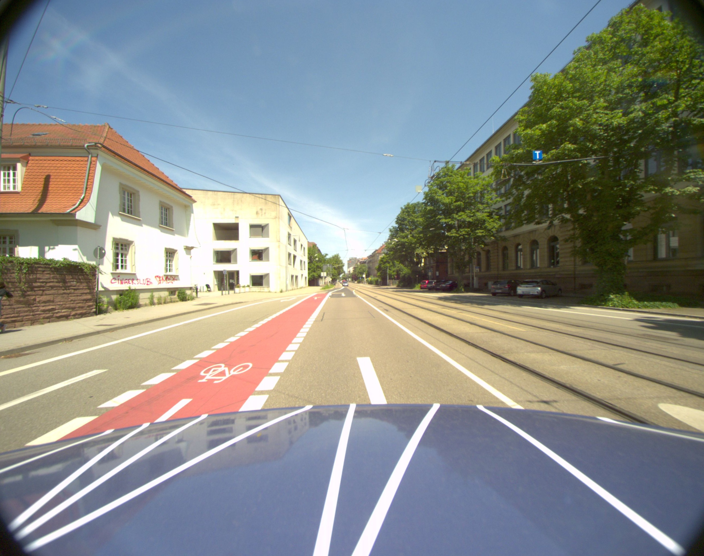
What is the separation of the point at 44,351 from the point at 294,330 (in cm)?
661

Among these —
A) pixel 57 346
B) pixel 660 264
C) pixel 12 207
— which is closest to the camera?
pixel 57 346

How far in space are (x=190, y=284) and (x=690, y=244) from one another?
32.8m

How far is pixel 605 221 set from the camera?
12.3m

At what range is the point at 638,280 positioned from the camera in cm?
1641

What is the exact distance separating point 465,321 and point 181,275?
19.7 metres

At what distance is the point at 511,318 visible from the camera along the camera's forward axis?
1034cm

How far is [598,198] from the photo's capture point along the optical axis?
13.3 metres

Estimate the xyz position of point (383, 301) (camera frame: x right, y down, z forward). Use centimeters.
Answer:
(220, 155, 1830)

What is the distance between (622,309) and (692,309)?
9.23 ft

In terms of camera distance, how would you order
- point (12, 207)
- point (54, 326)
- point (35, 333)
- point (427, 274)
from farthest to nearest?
point (427, 274), point (12, 207), point (54, 326), point (35, 333)

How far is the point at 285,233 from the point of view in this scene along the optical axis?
37484 millimetres

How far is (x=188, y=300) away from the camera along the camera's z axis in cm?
1916

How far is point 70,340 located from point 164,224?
476 inches

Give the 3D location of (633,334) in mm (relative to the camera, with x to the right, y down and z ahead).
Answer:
(8100, 1563, 7145)

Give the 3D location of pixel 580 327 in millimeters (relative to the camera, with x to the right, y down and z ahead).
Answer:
(7476, 1539, 8143)

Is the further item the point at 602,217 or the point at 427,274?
the point at 427,274

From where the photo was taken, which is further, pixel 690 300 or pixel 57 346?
pixel 690 300

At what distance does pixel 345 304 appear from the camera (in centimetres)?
1663

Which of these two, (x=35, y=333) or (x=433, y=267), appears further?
(x=433, y=267)

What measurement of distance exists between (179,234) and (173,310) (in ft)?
23.4

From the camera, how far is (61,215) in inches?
420

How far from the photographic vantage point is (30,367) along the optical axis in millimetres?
5385
